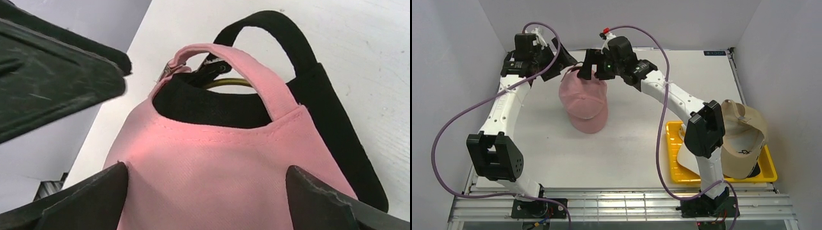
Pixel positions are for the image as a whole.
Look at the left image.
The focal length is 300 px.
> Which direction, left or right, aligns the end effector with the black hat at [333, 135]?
The answer is right.
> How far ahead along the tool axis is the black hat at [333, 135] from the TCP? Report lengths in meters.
About 0.022 m along the axis.
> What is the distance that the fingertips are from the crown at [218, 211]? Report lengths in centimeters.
It's 2.2 cm.
